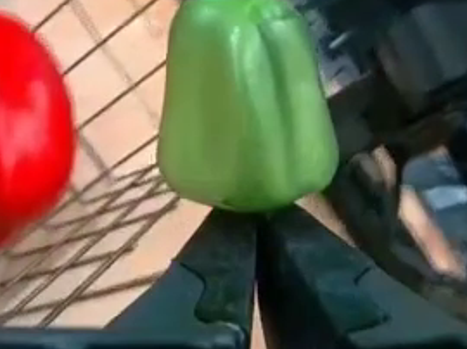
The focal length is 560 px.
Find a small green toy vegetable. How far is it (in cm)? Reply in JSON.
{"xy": [246, 147], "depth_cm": 9.1}
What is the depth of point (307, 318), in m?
0.074
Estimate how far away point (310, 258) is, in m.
0.078
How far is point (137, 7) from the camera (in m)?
0.400
